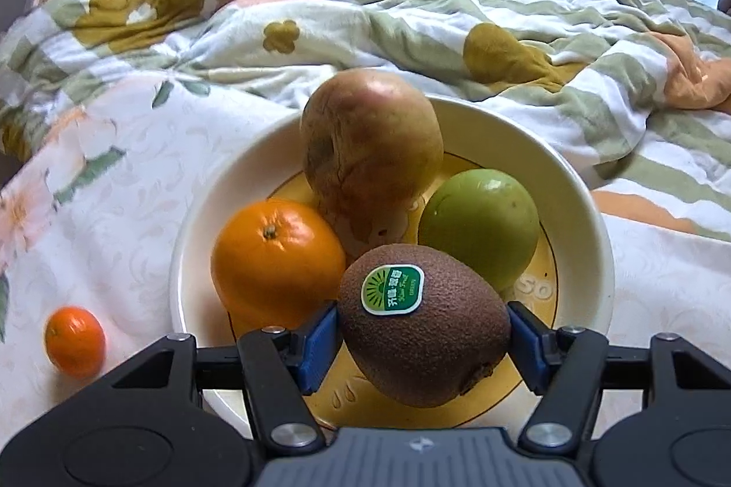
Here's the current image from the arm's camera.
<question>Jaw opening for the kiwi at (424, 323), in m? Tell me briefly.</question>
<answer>0.045 meters wide.</answer>
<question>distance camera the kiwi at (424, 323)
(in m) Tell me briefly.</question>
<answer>Approximately 0.113 meters.</answer>
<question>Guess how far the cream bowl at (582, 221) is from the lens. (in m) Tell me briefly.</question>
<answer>The cream bowl at (582, 221) sits about 0.190 meters away.</answer>
